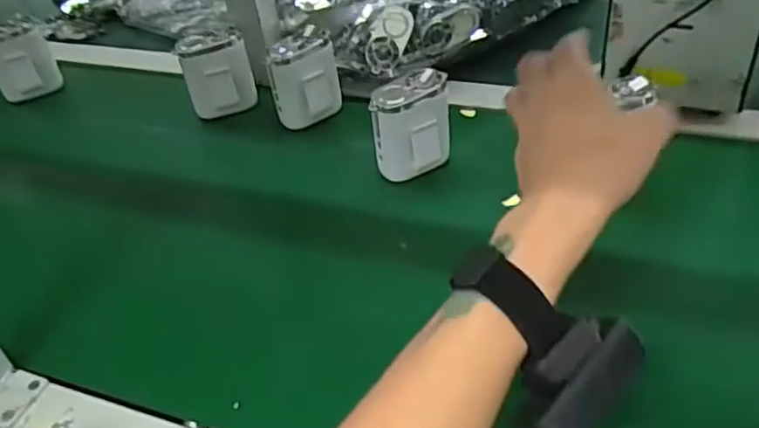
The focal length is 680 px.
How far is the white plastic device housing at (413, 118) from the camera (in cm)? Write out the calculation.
Edge pixels: (408, 73), (408, 180)
Physical size ≈ 9.5 cm
Apparent size = 180 - 73 = 107 px
Distance from the camera = focal length · physical size / apparent size = 680 · 9.5 / 107 = 60.4 cm
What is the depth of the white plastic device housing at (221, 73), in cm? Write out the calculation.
Edge pixels: (201, 29), (225, 116)
Physical size ≈ 9.5 cm
Apparent size = √((225 - 201)² + (116 - 29)²) = 90 px
Distance from the camera = focal length · physical size / apparent size = 680 · 9.5 / 90 = 71.8 cm
